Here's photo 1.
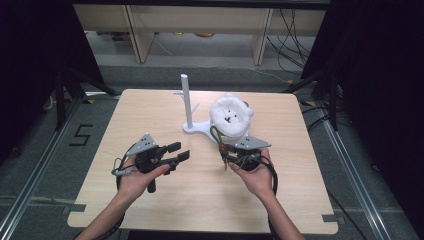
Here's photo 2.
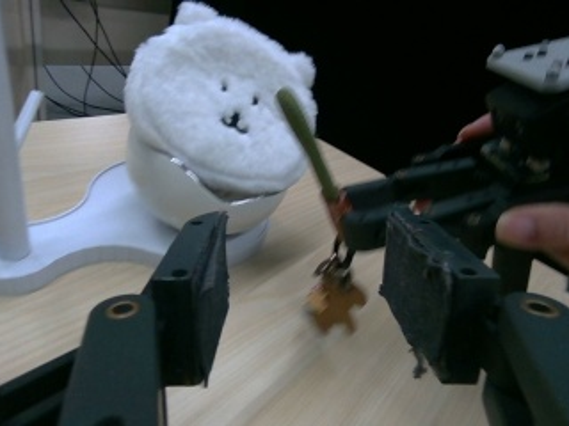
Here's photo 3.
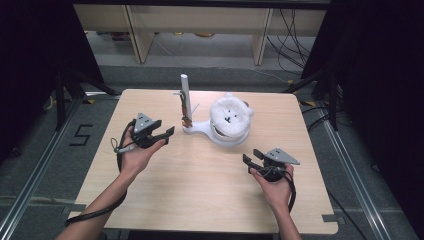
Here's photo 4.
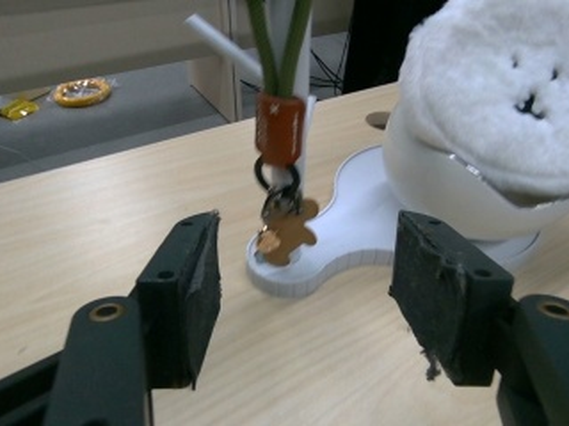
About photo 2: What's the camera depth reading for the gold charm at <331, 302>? 25.6 centimetres
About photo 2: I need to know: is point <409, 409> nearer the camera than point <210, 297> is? no
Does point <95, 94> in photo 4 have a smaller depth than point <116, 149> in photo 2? no
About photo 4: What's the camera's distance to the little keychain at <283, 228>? 22.9 centimetres
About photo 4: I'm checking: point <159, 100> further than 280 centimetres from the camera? no
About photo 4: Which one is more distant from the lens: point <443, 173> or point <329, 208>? point <329, 208>
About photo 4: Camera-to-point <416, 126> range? 23.3 centimetres
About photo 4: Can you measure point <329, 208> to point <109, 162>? 23.4 centimetres
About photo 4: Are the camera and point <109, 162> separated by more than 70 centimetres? no
